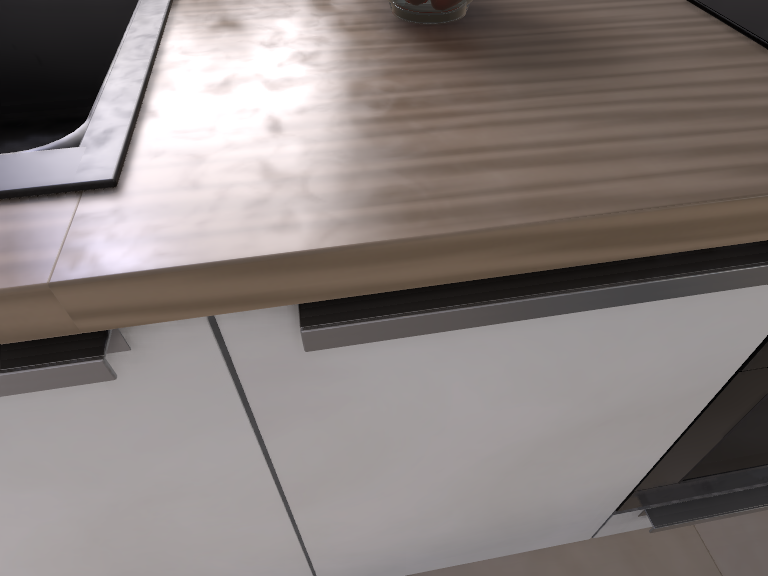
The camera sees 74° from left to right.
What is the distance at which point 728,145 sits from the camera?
0.331 metres

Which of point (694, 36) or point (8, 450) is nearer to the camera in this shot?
point (8, 450)

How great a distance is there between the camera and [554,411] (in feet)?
1.640

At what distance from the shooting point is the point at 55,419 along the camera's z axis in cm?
37.0

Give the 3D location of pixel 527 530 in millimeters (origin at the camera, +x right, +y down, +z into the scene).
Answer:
(217, 367, 777)

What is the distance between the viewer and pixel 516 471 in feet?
1.955

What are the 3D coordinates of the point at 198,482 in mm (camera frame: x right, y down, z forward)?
(-173, 181, 479)

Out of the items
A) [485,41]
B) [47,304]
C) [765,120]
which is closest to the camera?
[47,304]

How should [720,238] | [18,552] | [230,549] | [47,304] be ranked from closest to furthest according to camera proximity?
[47,304] → [720,238] → [18,552] → [230,549]

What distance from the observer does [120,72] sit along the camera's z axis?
0.400 meters

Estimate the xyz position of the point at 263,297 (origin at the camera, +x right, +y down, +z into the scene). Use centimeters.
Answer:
(-6.7, 0.5, 28.5)

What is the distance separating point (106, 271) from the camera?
0.259 meters

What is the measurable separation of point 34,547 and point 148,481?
0.178 meters

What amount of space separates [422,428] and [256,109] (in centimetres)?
30.8

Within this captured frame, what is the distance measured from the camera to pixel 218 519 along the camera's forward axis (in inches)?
21.58

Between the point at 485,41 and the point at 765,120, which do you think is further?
the point at 485,41

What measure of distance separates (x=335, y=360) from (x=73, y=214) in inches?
7.47

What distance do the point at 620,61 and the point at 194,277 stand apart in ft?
1.222

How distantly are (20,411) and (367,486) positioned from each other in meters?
0.332

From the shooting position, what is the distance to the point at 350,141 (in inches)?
13.35

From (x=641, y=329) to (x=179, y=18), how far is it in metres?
0.505

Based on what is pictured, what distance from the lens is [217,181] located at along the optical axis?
1.017 ft

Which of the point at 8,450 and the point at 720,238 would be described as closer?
the point at 720,238
